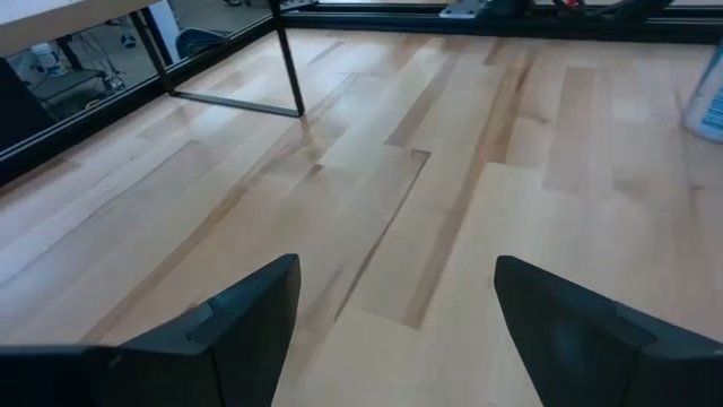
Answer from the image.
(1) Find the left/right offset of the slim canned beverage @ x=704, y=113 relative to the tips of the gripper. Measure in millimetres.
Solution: For the slim canned beverage @ x=704, y=113: 243 mm to the right.
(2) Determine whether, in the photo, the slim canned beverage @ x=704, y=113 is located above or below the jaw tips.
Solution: In the photo, the slim canned beverage @ x=704, y=113 is above the jaw tips.
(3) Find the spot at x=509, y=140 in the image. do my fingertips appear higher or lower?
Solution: In the image, the fingertips appear lower than the spot at x=509, y=140.
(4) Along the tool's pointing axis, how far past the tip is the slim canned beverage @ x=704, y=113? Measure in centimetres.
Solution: 18.3 cm.
